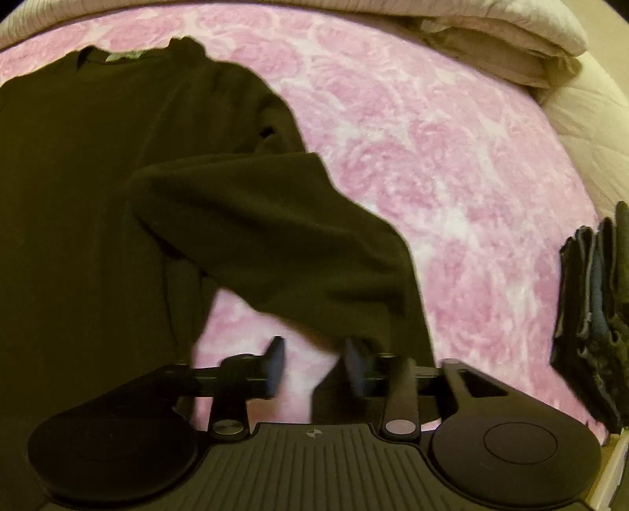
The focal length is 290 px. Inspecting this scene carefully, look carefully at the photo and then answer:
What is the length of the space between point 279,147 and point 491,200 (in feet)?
0.925

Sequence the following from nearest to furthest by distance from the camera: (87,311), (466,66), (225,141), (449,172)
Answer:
(87,311) → (225,141) → (449,172) → (466,66)

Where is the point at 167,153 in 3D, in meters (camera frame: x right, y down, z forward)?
(-0.117, -0.104, 0.213)

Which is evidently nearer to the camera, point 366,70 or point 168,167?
point 168,167

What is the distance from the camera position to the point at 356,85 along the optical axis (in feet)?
1.050

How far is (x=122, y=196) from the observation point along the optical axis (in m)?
0.193

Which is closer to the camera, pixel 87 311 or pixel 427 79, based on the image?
pixel 87 311

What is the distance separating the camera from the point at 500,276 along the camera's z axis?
278 millimetres

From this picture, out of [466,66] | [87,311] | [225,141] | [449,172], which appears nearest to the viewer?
[87,311]

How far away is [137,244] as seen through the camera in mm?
190

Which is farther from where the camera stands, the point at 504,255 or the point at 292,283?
the point at 504,255

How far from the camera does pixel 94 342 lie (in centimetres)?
16.2

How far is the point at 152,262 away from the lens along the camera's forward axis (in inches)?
7.54

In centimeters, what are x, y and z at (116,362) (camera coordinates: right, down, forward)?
(-13.0, 5.9, 16.5)

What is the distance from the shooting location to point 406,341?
19.6 cm

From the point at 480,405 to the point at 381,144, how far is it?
0.299 meters

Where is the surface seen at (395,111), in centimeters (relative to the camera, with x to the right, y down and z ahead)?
(11.6, -21.2, 32.4)

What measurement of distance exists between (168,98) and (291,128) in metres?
0.130

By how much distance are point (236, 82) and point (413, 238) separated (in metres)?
0.243

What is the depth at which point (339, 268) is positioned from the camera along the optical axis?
18.9 cm

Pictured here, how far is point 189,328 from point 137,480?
0.507 feet

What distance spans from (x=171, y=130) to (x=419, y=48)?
505 millimetres

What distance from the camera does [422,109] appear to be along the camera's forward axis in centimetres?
34.2
